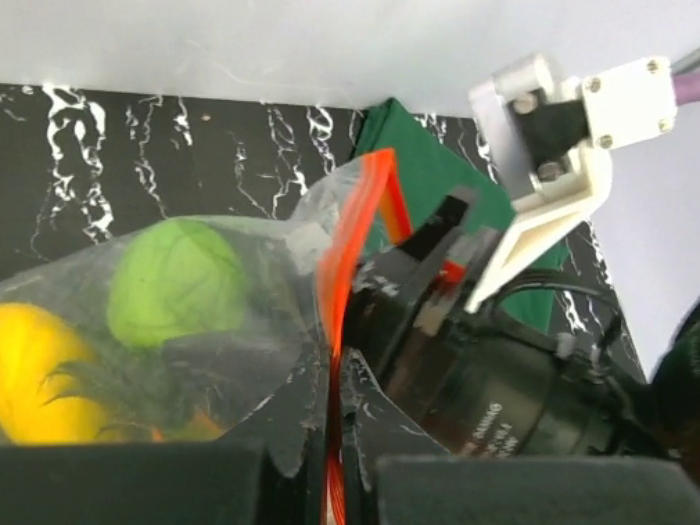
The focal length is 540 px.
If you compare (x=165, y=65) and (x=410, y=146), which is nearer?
(x=165, y=65)

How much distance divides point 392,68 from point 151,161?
0.751 feet

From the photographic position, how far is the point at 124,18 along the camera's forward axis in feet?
1.16

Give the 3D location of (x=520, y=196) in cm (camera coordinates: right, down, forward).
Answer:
(5.0, -1.9, 16.0)

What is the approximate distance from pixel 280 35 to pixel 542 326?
14.68 inches

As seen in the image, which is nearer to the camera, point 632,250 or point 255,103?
point 255,103

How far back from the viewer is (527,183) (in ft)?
0.52

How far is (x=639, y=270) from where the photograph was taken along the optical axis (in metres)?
0.70

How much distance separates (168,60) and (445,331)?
1.096 ft

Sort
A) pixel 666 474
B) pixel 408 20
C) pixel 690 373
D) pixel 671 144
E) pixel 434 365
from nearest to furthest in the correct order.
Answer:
1. pixel 666 474
2. pixel 690 373
3. pixel 434 365
4. pixel 408 20
5. pixel 671 144

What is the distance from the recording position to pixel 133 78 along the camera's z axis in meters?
0.41

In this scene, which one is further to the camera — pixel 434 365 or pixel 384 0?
pixel 384 0

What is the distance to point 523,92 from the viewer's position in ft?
0.49

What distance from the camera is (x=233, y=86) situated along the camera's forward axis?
0.46 meters

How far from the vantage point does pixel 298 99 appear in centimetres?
50.3

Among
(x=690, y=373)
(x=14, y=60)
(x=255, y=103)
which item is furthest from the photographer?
(x=255, y=103)

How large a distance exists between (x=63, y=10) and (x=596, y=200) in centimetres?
33.4

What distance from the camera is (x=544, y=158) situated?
6.04 inches

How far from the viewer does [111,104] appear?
41.5cm

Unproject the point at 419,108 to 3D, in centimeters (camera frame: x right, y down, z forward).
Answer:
(7.4, -16.4, 58.6)

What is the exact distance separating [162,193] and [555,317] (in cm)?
43.6

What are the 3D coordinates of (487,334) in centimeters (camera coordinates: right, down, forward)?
(4.6, 2.4, 18.2)

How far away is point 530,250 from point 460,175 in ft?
1.36
